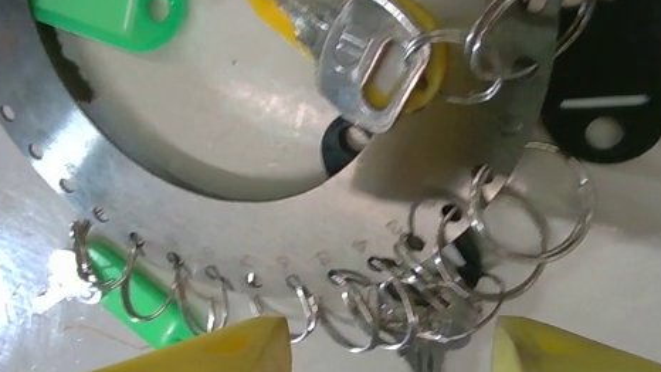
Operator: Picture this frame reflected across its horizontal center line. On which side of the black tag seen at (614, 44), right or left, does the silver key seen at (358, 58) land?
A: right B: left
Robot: B
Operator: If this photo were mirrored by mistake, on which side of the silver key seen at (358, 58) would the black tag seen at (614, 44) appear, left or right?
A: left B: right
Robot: A
